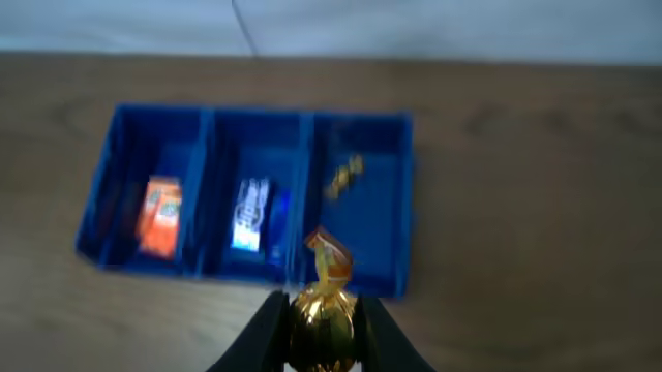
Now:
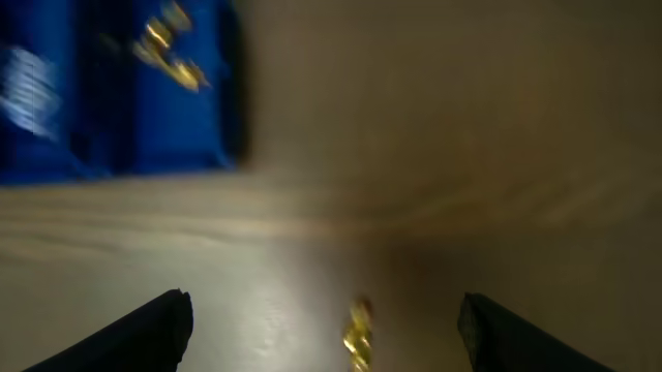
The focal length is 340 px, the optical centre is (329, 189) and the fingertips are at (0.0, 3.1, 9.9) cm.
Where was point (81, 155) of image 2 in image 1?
[295, 270]
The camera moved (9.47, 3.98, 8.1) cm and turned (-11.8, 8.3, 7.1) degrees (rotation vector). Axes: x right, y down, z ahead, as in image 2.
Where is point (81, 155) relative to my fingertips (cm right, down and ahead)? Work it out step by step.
Match in image 1: (295, 270)
Lens distortion: small
Without the rotation = (295, 270) rotated by (11.8, -8.3, -7.1) degrees = (252, 206)
Shift in x = 252 - 81 = 171 px
Pixels from centre = 252 - 329 = -77 px
Depth = (focal length * move right - pixels from centre * move ahead) / shift = (340 * 9.47 - (-77) * 8.1) / 171 = (3219.8 - (-623.7)) / 171 = 3843.5 / 171 = 22.5 cm
Right of the camera ~ -16.6 cm
Down from the camera ~ -2.3 cm
From the fingertips = (right, down, depth) - fingertips = (-16.6, -2.3, 22.5) - (0.0, 3.1, 9.9) = (-16.6, -5.4, 12.6) cm
Between the fingers? no
